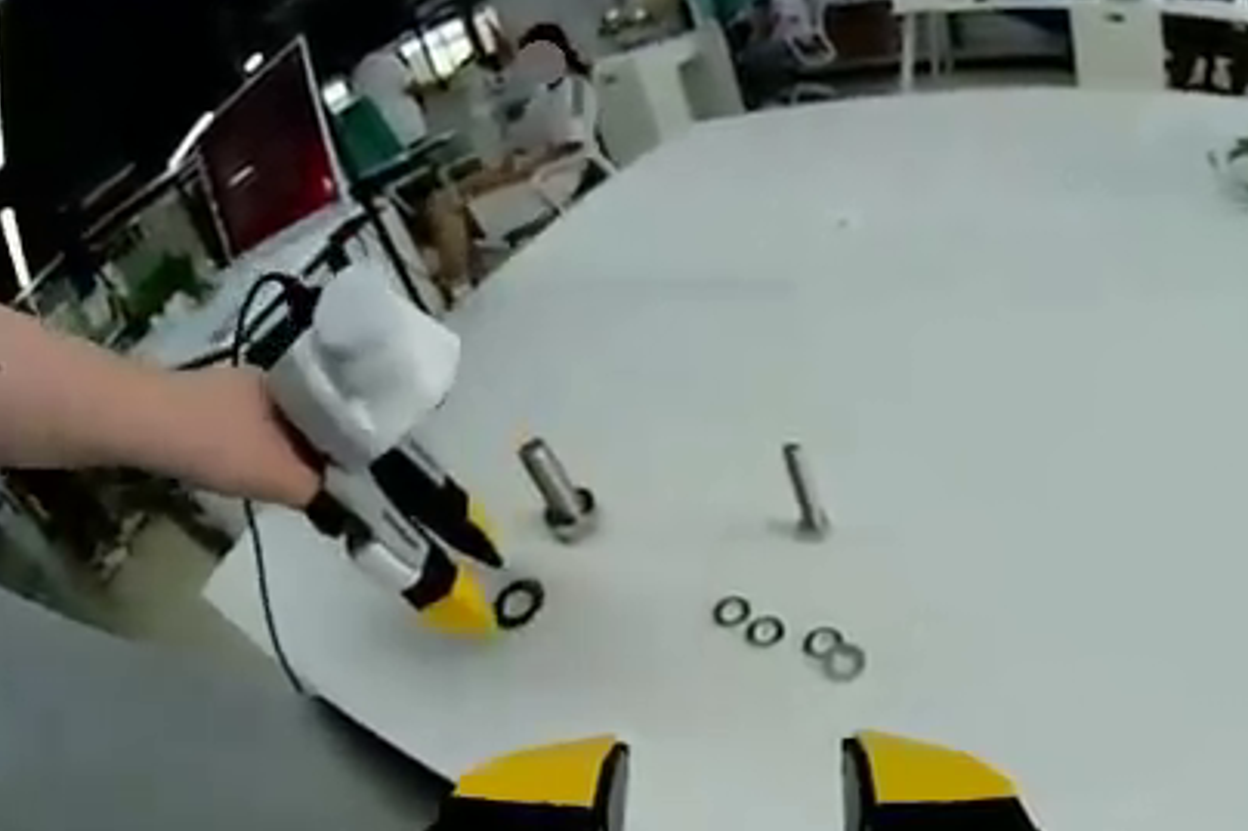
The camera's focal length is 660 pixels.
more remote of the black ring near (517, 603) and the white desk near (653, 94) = The white desk
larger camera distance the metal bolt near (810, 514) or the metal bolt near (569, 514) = The metal bolt near (569, 514)
